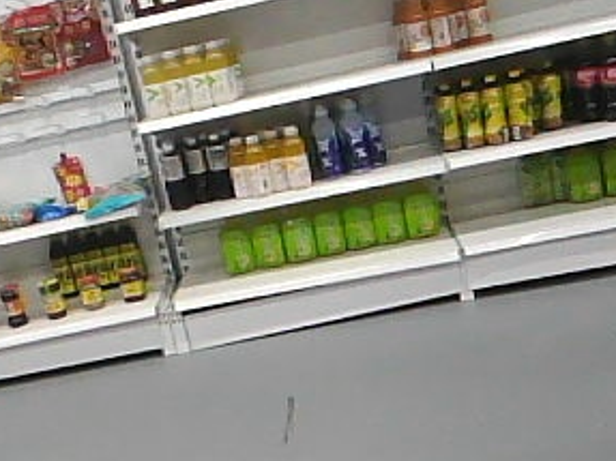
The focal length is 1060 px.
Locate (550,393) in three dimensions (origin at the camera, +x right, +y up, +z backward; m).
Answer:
(0.545, -0.373, -2.451)

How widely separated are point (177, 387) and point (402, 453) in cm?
87.3

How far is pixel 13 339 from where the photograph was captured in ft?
10.562

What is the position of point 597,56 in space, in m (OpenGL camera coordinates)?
(0.855, 0.512, -3.326)

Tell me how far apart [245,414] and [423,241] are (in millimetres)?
978

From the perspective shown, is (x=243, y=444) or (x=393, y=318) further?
(x=393, y=318)

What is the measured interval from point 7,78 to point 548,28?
1.676 m

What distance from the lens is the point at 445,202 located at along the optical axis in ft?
11.494

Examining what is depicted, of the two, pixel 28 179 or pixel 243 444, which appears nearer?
pixel 243 444

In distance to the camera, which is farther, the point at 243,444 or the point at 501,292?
the point at 501,292

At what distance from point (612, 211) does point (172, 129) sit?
1349 millimetres

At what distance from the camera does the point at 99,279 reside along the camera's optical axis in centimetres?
338.2

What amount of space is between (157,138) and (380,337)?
94.5cm

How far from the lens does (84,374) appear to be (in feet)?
10.496

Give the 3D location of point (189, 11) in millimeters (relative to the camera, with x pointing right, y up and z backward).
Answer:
(-343, 630, -3102)

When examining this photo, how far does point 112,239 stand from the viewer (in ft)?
11.362

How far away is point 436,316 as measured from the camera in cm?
311.0

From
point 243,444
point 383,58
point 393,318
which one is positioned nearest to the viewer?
point 243,444

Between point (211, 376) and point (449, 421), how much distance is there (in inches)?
32.13

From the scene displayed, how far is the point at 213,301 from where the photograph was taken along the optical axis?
3202 mm

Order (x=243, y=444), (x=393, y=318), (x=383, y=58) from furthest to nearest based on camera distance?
(x=383, y=58) > (x=393, y=318) > (x=243, y=444)

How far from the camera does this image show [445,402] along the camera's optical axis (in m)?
2.517

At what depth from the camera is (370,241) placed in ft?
11.056
